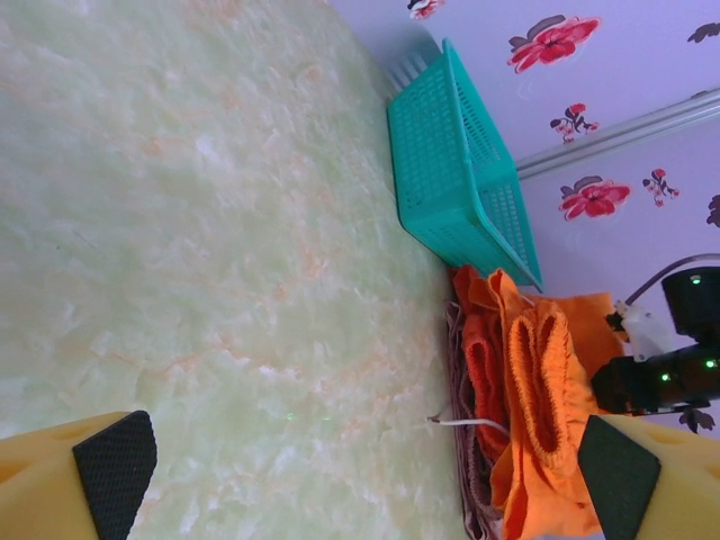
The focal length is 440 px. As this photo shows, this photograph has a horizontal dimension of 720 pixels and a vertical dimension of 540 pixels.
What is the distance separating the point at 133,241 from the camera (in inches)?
8.79

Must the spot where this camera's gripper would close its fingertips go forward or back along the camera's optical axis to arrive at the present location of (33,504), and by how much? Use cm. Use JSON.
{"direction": "back", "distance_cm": 3.3}

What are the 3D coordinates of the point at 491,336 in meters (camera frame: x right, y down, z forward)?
(0.157, 0.080, 0.528)

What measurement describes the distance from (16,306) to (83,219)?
0.050 m

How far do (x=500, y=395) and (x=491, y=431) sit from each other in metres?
0.041

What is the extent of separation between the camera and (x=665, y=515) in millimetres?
68

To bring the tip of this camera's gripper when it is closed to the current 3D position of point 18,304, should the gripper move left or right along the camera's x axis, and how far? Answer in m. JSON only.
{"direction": "left", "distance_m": 0.136}

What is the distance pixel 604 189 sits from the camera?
80.9cm

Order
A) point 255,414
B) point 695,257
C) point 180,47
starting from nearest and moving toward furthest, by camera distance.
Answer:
point 255,414 < point 180,47 < point 695,257

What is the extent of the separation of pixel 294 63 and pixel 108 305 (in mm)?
302

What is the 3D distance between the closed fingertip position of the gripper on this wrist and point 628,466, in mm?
50

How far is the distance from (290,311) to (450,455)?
292mm

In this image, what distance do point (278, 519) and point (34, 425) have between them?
5.77 inches

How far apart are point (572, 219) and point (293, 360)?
2.298 ft

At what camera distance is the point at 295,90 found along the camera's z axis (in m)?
0.403

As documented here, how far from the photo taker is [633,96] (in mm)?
725

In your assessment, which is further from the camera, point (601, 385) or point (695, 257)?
point (695, 257)

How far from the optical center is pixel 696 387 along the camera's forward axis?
429 millimetres

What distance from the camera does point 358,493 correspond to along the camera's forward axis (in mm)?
329

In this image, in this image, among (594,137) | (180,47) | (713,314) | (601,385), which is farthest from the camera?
(594,137)

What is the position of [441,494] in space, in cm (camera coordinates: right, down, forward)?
(8.3, 22.9, 44.8)

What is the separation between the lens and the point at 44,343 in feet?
0.581

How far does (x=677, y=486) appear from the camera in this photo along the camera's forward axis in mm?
66

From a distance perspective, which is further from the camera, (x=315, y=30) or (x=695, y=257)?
(x=695, y=257)

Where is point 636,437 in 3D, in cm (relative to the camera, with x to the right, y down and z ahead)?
(4.9, 2.9, 7.7)

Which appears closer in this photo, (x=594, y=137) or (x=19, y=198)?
(x=19, y=198)

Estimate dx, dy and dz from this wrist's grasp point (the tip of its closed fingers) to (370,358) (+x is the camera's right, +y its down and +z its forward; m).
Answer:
(0.008, 0.050, 0.302)
